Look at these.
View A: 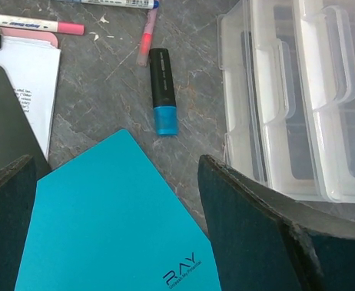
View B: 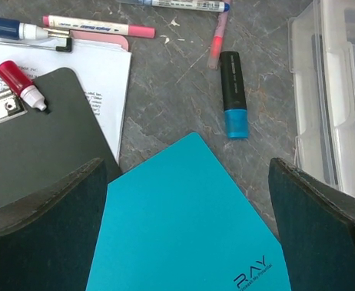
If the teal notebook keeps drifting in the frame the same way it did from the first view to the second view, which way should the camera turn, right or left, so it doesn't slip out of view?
right
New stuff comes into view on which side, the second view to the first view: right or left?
right
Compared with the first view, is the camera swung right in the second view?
no
